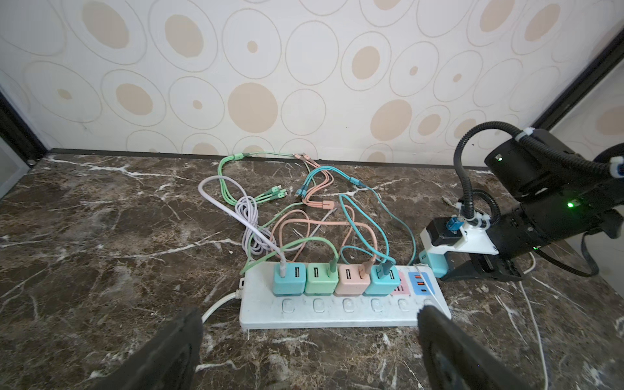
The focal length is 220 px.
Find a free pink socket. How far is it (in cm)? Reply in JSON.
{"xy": [352, 286], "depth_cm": 28.0}
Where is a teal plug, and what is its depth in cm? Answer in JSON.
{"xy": [384, 283], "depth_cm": 28.4}
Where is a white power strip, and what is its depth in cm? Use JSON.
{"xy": [267, 312], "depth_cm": 28.0}
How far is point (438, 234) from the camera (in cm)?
28.9
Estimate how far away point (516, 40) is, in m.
0.45
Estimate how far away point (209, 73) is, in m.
0.41
